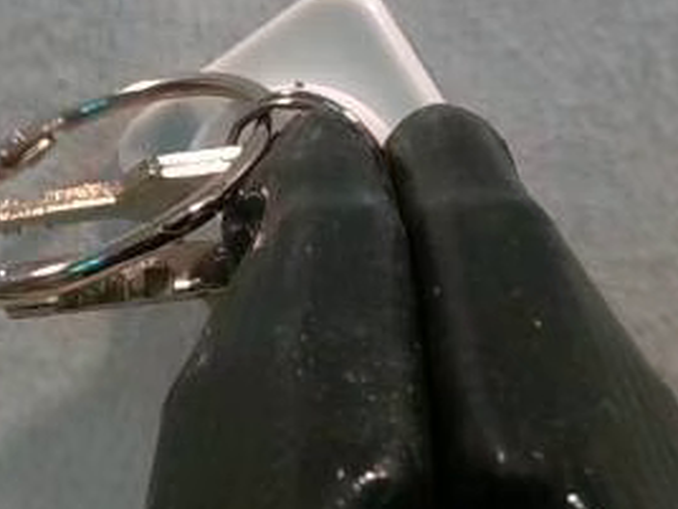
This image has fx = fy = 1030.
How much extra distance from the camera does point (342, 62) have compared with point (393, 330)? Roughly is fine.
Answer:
5 cm
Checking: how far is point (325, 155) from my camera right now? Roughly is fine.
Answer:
11 cm
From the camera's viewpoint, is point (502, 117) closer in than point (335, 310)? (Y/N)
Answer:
N
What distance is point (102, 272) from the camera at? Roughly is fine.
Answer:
14 cm
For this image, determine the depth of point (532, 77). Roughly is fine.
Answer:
11 cm
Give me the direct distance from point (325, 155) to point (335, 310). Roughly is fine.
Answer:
4 cm
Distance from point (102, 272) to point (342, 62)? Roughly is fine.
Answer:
4 cm
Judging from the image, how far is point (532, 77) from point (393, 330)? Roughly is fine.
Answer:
5 cm
